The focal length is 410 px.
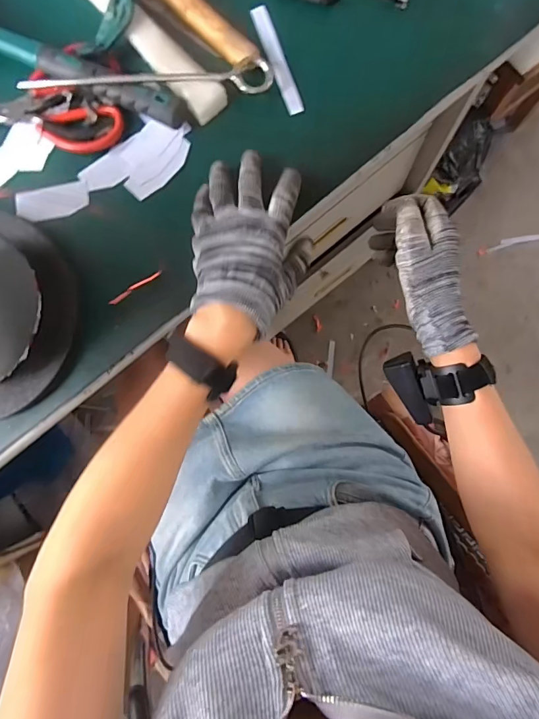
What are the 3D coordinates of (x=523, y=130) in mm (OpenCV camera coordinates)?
(672, -600, 1099)

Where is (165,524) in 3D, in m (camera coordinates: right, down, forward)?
(-0.131, 0.209, 0.513)

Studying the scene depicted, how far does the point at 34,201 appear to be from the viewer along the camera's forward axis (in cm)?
39.3

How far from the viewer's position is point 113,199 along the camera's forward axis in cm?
39.9

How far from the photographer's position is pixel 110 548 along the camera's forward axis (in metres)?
0.272

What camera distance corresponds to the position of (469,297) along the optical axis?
110.9cm

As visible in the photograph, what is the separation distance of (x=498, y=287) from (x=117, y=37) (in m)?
1.043

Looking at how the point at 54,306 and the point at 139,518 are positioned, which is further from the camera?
the point at 54,306

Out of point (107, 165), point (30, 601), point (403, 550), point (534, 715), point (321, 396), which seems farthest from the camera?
point (321, 396)

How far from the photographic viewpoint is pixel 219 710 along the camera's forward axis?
0.202 metres

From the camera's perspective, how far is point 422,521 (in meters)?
0.434

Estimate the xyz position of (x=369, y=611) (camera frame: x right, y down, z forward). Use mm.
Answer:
(56, 141, 225)

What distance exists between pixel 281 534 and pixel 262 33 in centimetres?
45.1

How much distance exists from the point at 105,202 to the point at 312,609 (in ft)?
1.264

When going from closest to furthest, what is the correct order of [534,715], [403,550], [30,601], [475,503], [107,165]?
[534,715]
[30,601]
[403,550]
[475,503]
[107,165]

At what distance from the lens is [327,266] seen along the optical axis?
754mm

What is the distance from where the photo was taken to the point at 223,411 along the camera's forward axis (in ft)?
1.844

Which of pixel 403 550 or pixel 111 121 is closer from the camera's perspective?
pixel 403 550

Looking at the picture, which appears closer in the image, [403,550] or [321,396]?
[403,550]

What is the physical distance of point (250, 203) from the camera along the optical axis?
346 millimetres

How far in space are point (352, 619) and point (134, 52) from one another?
19.36 inches

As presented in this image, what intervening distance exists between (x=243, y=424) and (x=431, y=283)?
0.966ft

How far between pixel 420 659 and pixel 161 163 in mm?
425
